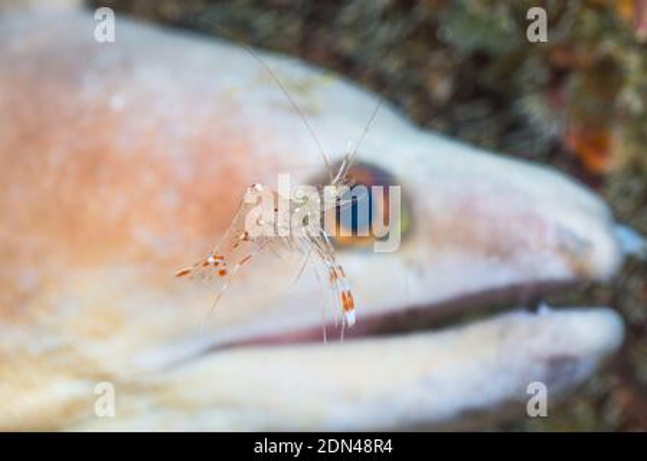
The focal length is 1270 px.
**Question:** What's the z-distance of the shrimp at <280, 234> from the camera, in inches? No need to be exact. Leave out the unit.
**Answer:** 7

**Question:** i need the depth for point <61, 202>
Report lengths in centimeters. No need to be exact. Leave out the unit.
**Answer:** 19

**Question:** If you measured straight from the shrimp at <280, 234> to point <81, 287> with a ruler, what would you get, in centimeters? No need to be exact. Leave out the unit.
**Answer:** 3

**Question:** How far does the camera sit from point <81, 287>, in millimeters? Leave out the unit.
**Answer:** 185

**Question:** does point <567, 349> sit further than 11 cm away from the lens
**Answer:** Yes.

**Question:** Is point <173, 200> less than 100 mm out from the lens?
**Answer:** No.

